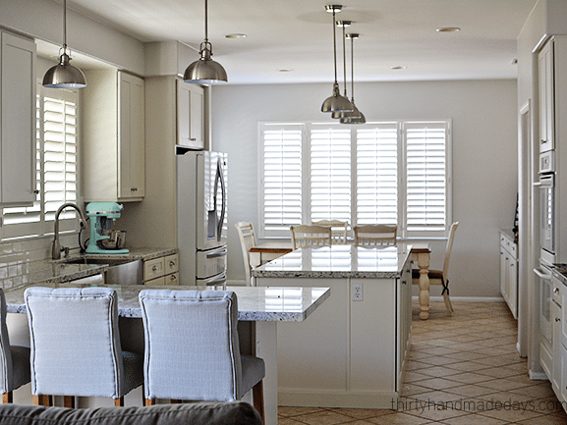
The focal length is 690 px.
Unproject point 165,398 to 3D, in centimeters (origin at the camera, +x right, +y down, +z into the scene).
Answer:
(-45, 72, 264)

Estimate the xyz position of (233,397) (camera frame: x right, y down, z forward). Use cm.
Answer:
(-17, 64, 239)

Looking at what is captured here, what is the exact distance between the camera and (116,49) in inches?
217

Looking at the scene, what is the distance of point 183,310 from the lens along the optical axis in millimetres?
2392

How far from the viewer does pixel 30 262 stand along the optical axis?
15.9ft

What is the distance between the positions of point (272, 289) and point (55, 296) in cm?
104

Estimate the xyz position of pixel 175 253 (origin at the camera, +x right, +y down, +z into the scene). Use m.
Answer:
(-0.95, 0.36, 6.02)

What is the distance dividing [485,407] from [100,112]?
3.69 metres

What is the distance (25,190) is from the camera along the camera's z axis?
421 cm

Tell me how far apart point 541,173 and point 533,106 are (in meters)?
0.51

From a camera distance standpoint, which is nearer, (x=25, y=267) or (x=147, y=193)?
(x=25, y=267)

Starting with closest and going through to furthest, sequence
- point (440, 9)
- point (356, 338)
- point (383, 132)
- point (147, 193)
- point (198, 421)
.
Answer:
1. point (198, 421)
2. point (356, 338)
3. point (440, 9)
4. point (147, 193)
5. point (383, 132)

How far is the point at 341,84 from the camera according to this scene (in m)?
8.50

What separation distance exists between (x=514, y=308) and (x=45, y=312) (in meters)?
5.29

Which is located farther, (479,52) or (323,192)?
(323,192)

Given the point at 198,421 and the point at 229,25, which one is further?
the point at 229,25

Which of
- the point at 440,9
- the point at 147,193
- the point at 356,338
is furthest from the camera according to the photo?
the point at 147,193

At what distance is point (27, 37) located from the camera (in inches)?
169

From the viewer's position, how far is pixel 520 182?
215 inches

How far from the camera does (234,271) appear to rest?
8755mm

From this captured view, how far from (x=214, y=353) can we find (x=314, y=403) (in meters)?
1.92

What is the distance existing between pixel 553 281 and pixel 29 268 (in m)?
3.33

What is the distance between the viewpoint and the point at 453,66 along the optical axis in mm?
7384
